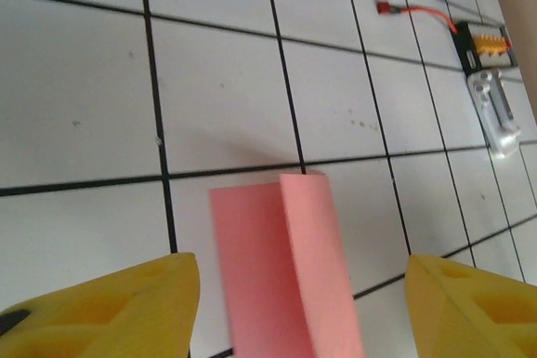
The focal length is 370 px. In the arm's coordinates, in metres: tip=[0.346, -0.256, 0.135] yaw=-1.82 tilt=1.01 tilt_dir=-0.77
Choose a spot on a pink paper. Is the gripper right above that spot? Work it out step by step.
Pink paper: pixel (281, 256)
Where the gripper would land: (145, 272)
Error right in the picture ≈ 0.085 m
Error up in the picture ≈ 0.011 m
Picture right, in the arm's axes = (cos(yaw), sin(yaw)) = (cos(-1.82), sin(-1.82)) = (-0.247, -0.969)
Picture up, in the arm's axes = (-sin(yaw), cos(yaw)) = (0.969, -0.247)
Move = error right × picture right + error up × picture up = 0.085 × (-0.247, -0.969) + 0.011 × (0.969, -0.247) = (-0.010, -0.085) m
Target = tip + move = (0.346, -0.256) + (-0.010, -0.085) = (0.336, -0.341) m
Distance to move = √((-0.010)² + (-0.085)²) = 0.086 m
Lined up (within 0.02 m)? 0.086 ≥ 0.02, so no
